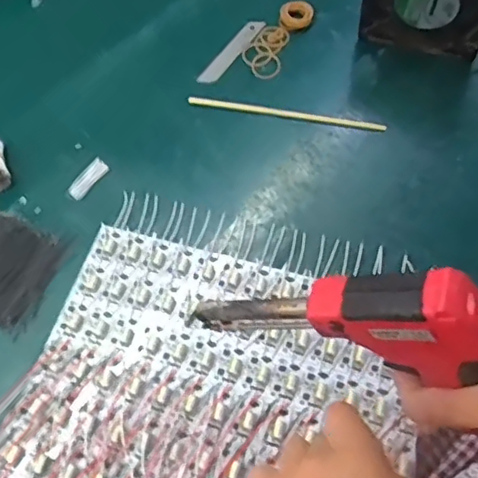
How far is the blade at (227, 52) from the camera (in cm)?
61.7
